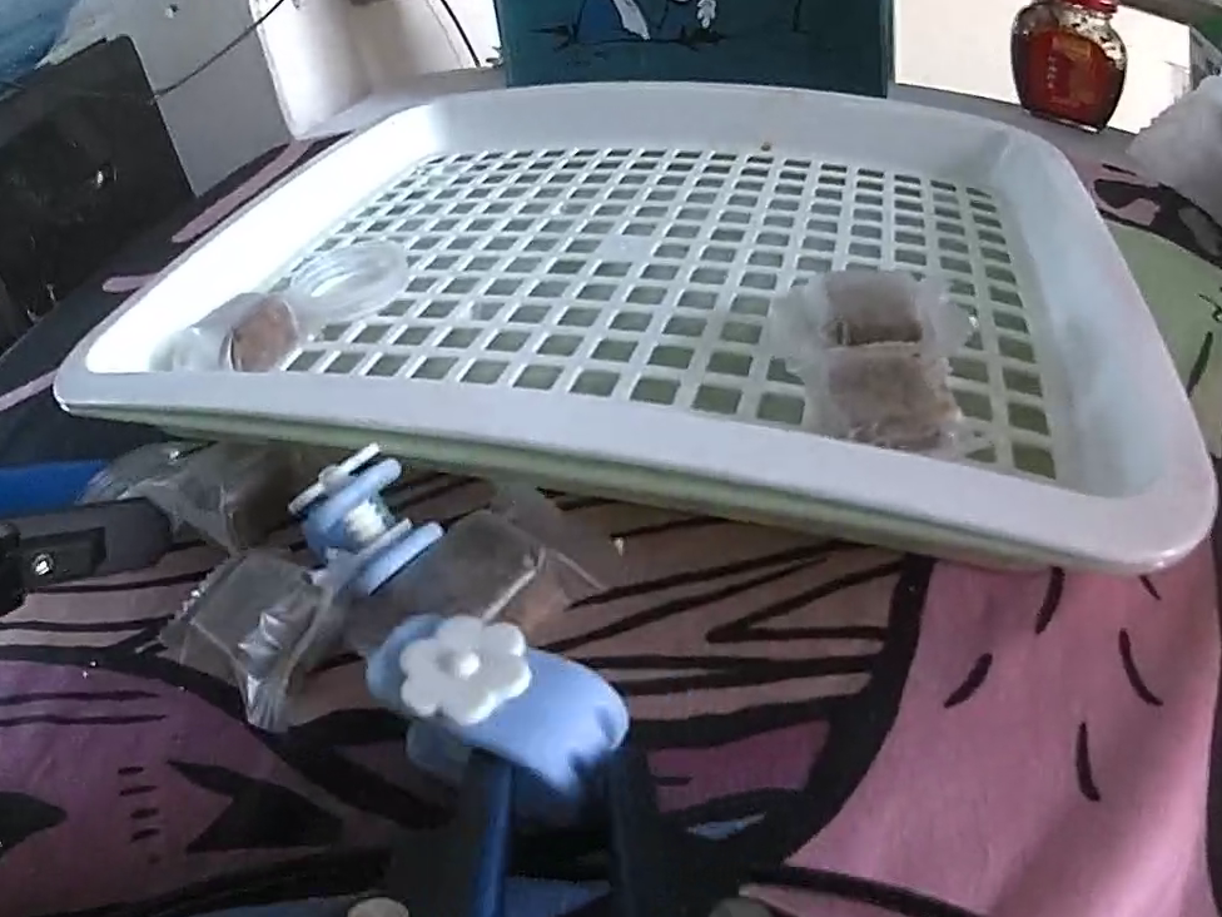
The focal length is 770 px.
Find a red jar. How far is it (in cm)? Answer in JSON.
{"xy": [1066, 44], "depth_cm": 31.3}
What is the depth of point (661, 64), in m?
0.408
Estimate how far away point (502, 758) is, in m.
0.110
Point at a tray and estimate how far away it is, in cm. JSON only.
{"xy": [600, 247], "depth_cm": 24.3}
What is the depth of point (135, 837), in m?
0.136
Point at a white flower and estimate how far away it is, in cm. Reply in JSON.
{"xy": [460, 672], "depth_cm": 11.7}
